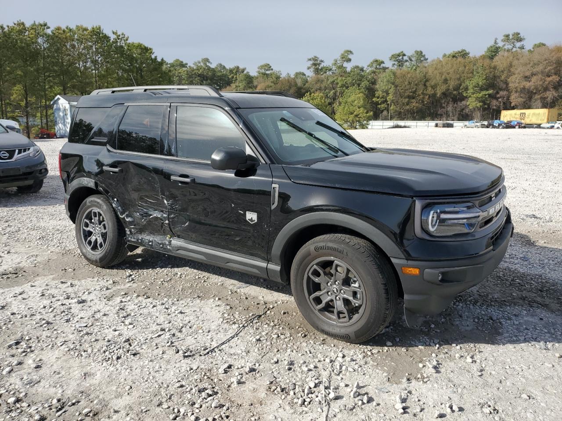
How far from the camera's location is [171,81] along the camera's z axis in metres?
65.1

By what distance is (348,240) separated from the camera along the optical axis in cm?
330

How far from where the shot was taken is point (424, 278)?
306cm

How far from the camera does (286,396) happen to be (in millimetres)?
2891

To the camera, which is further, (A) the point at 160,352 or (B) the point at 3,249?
(B) the point at 3,249

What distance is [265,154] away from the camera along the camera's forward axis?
12.4 ft

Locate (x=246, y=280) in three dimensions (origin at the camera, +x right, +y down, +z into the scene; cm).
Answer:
(-38, 77, 483)

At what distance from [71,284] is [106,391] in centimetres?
217

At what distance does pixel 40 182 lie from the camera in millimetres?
9781

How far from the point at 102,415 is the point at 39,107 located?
59.1 m

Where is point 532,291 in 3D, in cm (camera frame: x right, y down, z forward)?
(247, 80, 436)

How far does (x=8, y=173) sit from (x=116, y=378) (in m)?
7.36

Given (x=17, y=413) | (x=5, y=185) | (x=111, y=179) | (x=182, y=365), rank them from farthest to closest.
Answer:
(x=5, y=185), (x=111, y=179), (x=182, y=365), (x=17, y=413)

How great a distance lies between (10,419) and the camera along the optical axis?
105 inches

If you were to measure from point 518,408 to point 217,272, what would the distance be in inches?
128

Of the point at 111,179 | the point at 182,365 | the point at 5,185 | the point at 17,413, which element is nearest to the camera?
the point at 17,413

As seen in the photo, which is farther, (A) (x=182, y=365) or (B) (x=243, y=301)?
(B) (x=243, y=301)

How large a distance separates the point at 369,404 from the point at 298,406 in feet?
1.49

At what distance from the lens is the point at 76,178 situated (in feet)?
17.0

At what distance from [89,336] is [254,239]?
1.58m

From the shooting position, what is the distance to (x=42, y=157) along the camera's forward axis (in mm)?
9602

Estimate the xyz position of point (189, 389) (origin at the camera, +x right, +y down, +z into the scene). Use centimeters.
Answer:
(-61, 119, 296)
